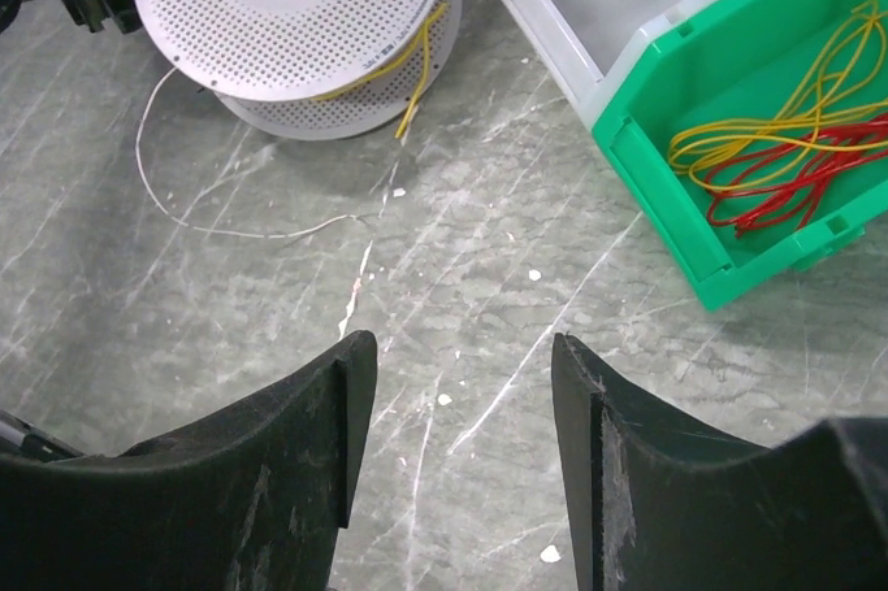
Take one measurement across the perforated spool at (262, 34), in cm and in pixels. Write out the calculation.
Physical size ≈ 16.4 cm
Edge pixels: (150, 34), (414, 34)
Size in the image = 414 − 150 = 264 px
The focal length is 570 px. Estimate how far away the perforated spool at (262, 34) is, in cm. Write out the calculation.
Distance from the camera = focal length × physical size / size in the image = 570 × 16.4 / 264 = 35.4 cm
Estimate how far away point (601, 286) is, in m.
0.333
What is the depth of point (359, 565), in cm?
34.8
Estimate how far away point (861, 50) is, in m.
0.285
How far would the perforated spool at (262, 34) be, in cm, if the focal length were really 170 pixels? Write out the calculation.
Distance from the camera = focal length × physical size / size in the image = 170 × 16.4 / 264 = 10.6 cm
